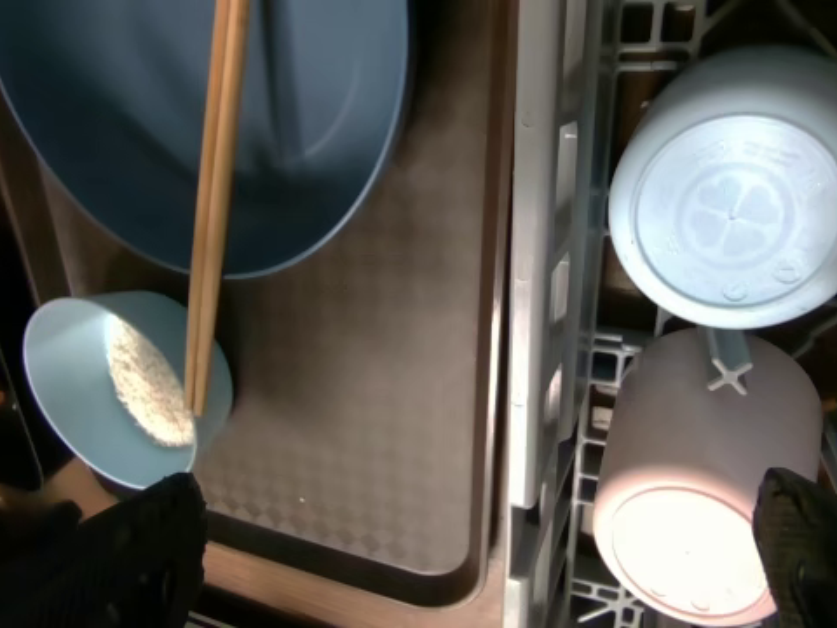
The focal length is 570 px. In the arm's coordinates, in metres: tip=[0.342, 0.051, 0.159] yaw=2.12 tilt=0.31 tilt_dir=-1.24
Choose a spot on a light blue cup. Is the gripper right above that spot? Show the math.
Light blue cup: pixel (91, 419)
Spot straight below the gripper: (543, 352)
Error right in the picture ≈ -0.270 m
Error up in the picture ≈ -0.110 m
Picture right, in the arm's axes = (cos(yaw), sin(yaw)) = (cos(2.12), sin(2.12)) = (-0.522, 0.853)
Picture up, in the arm's axes = (-sin(yaw), cos(yaw)) = (-0.853, -0.522)
Move = error right × picture right + error up × picture up = -0.270 × (-0.522, 0.853) + (-0.110) × (-0.853, -0.522) = (0.235, -0.173) m
Target = tip + move = (0.342, 0.051) + (0.235, -0.173) = (0.577, -0.122) m
Distance to move = √(0.235² + (-0.173)²) = 0.292 m
Lined up (within 0.02 m)? 0.292 ≥ 0.02, so no
